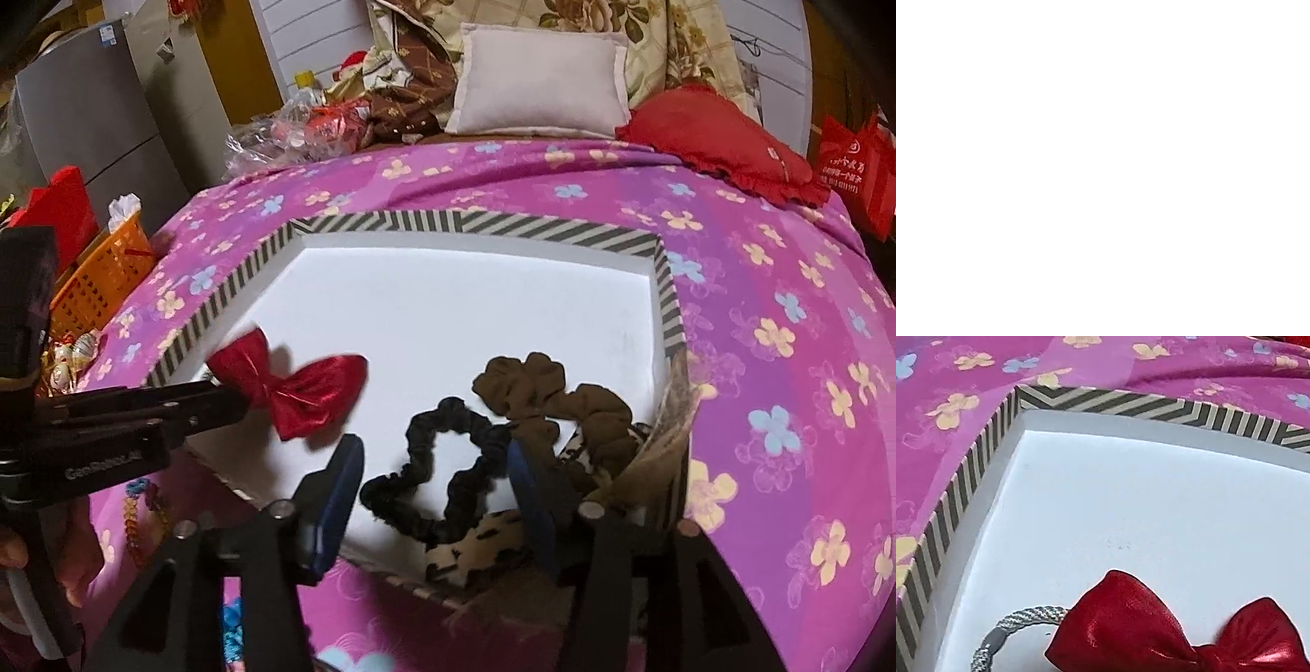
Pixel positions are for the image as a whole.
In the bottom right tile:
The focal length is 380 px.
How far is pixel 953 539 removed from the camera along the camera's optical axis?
0.168 m

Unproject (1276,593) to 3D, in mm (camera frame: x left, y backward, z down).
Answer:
(-89, -177, 44)

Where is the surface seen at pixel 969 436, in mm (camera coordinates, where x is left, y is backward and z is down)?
(94, -254, -51)

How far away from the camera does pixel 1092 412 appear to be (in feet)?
0.815

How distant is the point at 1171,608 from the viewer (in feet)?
0.549

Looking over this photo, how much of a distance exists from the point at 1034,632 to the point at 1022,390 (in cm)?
15.8

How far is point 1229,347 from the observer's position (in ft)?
1.346

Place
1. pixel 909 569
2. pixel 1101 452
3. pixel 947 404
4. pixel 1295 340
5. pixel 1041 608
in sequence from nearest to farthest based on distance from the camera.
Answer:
pixel 909 569 < pixel 1041 608 < pixel 1101 452 < pixel 947 404 < pixel 1295 340

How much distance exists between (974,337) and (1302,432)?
38.2 cm

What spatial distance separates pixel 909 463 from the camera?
0.237 meters

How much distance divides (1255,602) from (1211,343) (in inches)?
14.01

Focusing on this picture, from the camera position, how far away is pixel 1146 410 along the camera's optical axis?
243 millimetres

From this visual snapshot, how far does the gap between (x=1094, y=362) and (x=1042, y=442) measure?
0.464 ft

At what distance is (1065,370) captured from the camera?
0.995 ft

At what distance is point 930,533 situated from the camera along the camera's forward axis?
5.91 inches

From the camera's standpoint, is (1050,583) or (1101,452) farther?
(1101,452)

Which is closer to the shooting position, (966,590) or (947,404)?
(966,590)
